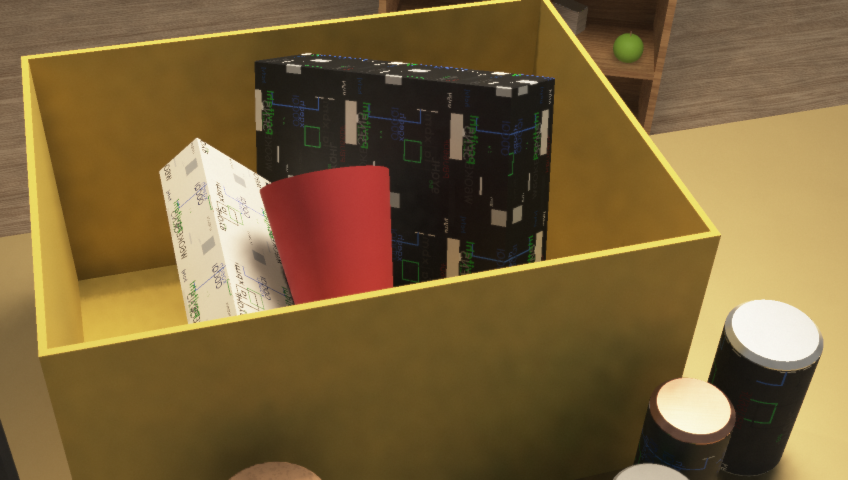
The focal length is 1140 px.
By my estimate, the box at [430, 147] is thirty inches from the camera.
The camera's distance to the can at [764, 379] comes out to thirty inches.
From where the picture was taken, the spot at [36, 37] is about one hundred eleven inches away.
Between the spot at [172, 421] and the spot at [318, 140], the one lying at greater depth is the spot at [318, 140].
Of the spot at [591, 108] and the spot at [706, 470], the one farther from the camera is the spot at [591, 108].
The distance from the camera to the cup at [332, 231] is twenty-seven inches.
From the viewpoint of this photo, the spot at [248, 273] is twenty-eight inches away.
From where the picture was taken, the spot at [19, 44] is about one hundred ten inches away.
